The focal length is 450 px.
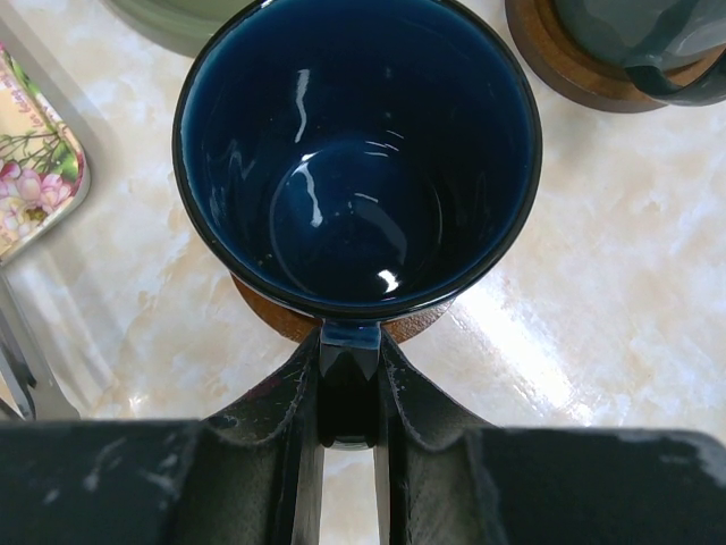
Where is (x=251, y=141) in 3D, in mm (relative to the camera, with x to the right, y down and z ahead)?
(-35, -42, 138)

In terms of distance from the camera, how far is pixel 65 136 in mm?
188

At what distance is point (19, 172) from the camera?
200 mm

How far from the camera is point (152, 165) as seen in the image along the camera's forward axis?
20.4 centimetres

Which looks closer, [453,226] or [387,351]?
[387,351]

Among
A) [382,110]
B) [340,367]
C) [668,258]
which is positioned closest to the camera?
[340,367]

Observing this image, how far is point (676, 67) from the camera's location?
0.192m

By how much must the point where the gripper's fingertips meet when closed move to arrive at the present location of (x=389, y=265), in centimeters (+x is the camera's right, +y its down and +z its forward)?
(1.4, -2.4, 1.6)

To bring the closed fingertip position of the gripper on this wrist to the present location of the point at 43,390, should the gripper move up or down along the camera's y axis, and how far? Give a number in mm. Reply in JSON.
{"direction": "down", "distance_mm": 23}

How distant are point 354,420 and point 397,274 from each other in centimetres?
6.5

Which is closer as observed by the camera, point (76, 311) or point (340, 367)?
point (340, 367)

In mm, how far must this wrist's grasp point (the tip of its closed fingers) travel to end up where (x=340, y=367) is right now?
37

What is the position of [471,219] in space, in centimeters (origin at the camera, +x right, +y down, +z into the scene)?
(3.5, -1.8, 14.3)

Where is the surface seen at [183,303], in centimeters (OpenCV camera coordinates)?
(-8.1, 1.2, 19.9)

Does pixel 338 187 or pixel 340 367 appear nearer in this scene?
pixel 340 367

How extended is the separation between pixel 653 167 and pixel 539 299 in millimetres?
82

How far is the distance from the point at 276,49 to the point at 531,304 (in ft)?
0.478

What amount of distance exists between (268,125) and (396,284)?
0.070m

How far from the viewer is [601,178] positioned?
0.202 metres

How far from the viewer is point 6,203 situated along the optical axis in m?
0.199

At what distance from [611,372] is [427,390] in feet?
0.467

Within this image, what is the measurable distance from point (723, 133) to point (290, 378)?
22.9 centimetres

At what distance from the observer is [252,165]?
144 mm

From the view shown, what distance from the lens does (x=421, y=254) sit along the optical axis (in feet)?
0.539

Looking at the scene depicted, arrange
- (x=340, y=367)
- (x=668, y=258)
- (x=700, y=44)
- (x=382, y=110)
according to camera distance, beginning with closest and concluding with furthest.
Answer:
(x=340, y=367)
(x=382, y=110)
(x=700, y=44)
(x=668, y=258)

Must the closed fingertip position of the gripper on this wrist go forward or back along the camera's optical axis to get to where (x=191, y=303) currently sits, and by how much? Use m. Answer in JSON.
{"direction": "forward", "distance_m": 0.050}

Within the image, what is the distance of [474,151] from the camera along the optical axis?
13.7 cm
